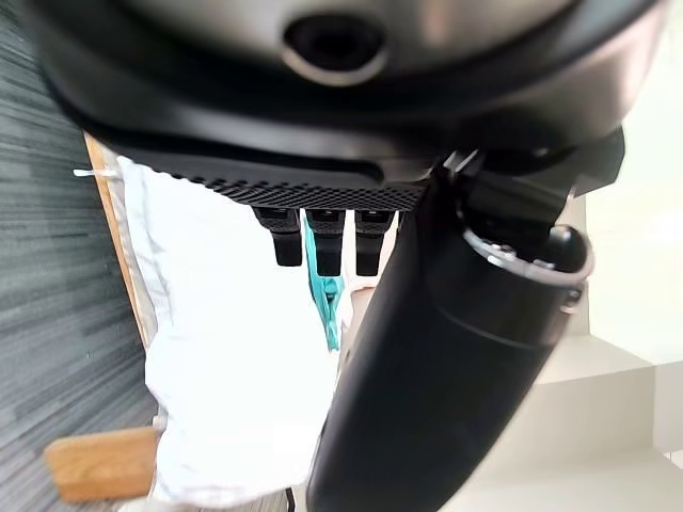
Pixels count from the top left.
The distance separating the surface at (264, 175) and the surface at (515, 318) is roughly 5.6 cm.
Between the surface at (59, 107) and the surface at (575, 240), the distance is 9.6 cm.
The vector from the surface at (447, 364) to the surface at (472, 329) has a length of 1.0 cm.
